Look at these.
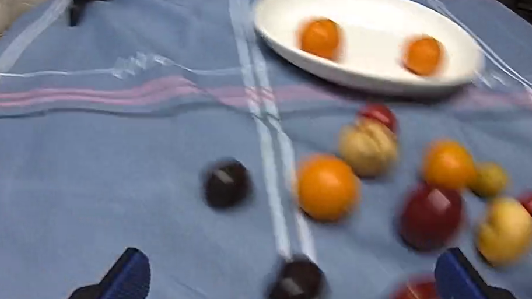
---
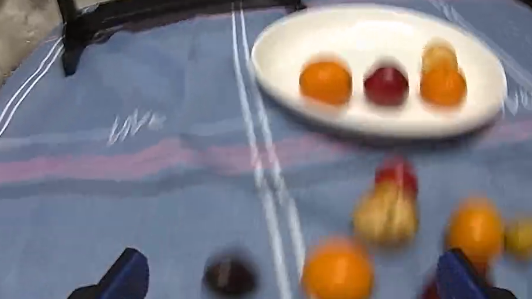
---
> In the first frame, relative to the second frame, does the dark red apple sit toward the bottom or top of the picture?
bottom
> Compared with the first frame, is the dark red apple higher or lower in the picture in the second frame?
higher
